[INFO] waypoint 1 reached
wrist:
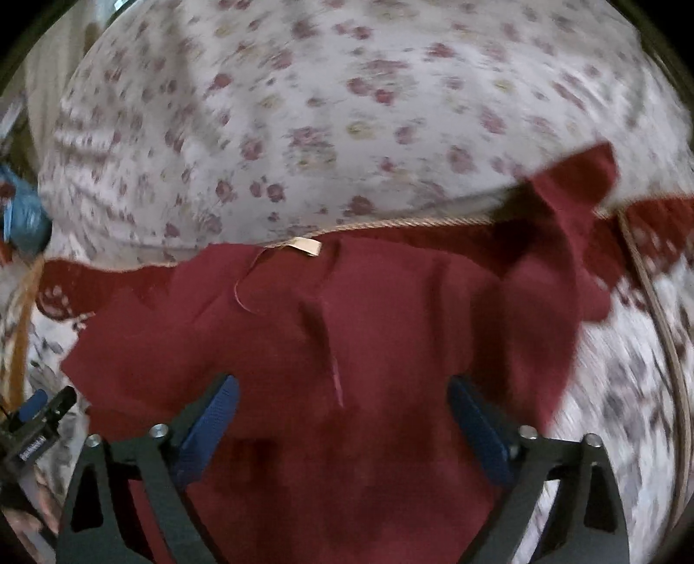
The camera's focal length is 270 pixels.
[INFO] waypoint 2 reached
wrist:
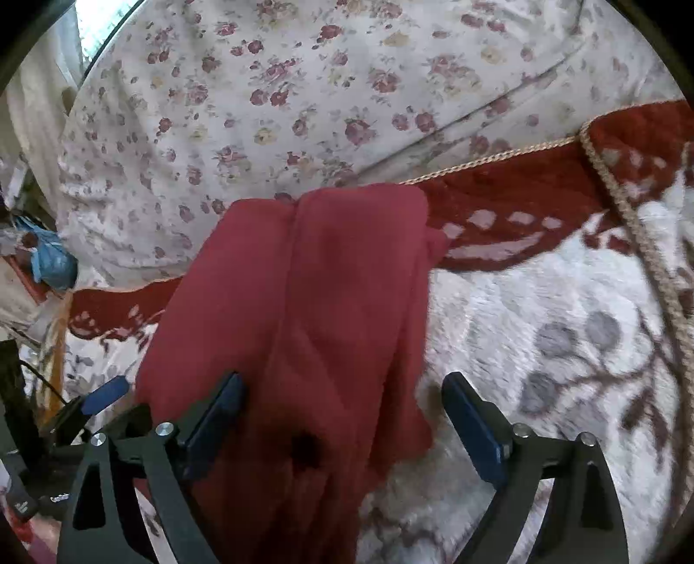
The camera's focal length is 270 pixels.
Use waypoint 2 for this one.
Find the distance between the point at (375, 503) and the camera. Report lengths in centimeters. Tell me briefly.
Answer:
Roughly 9.7 centimetres from the viewpoint.
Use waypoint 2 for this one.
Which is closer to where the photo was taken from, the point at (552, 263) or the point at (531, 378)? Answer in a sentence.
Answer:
The point at (531, 378) is closer to the camera.
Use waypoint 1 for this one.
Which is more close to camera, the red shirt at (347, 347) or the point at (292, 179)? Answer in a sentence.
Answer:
Pretty sure it's the red shirt at (347, 347).
